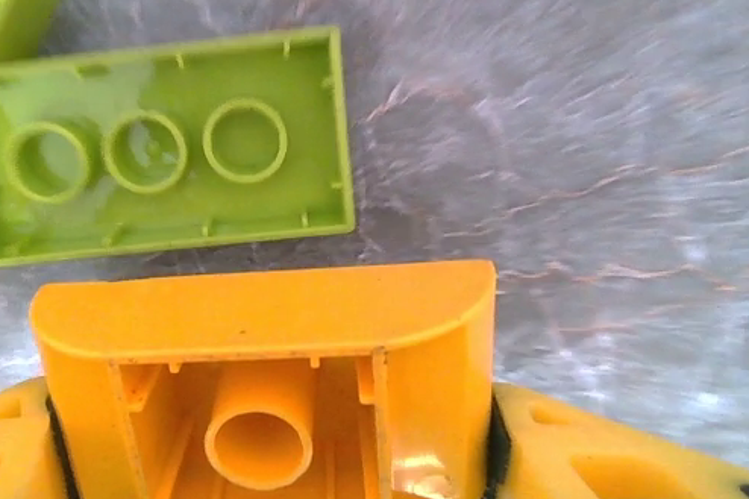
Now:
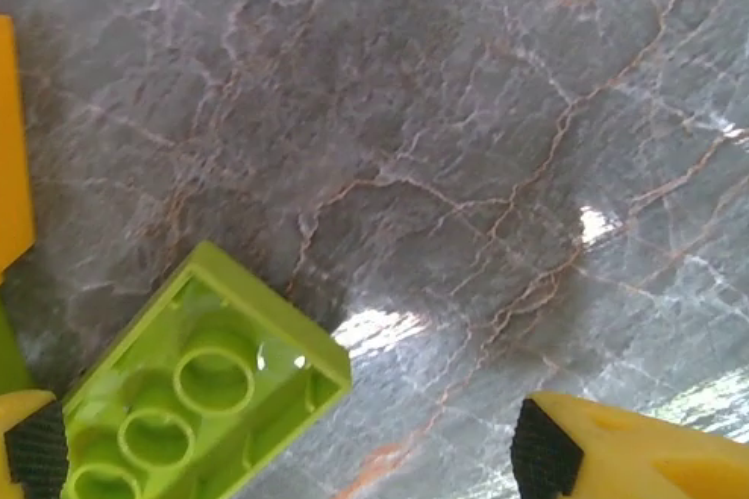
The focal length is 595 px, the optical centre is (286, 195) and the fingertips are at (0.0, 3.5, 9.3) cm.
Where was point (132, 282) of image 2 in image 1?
[222, 20]
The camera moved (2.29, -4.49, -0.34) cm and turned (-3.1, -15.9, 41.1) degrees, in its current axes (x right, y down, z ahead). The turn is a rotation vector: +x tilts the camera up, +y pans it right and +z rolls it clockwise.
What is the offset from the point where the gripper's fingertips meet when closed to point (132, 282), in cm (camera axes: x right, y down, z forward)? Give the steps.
Same point in image 1: (222, 20)
Lens distortion: small
With the camera's turn undone = (222, 20) rotated by (3.1, 15.9, -41.1) degrees = (264, 19)
Parallax in y = 19 - 282 = -263 px
Pixels from centre = 19 - 195 = -176 px
Depth = (focal length × move down - pixels from centre × move ahead) / parallax = (595 × (-4.49) - (-176) × (-0.34)) / (-263) = (-2671.55 - 59.84) / (-263) = -2731.39 / (-263) = 10.4 cm
Right of the camera = (x - centre x) × depth / focal length = (132 - 286) × 10.4 / 595 = -2.7 cm
Down from the camera = (y - centre y) × depth / focal length = (282 - 195) × 10.4 / 595 = 1.5 cm
From the fingertips = (right, down, depth) - fingertips = (-2.7, 1.5, 10.4) - (0.0, 3.5, 9.3) = (-2.7, -2.0, 1.1) cm
If I closed now, would that point be between the fingertips? no
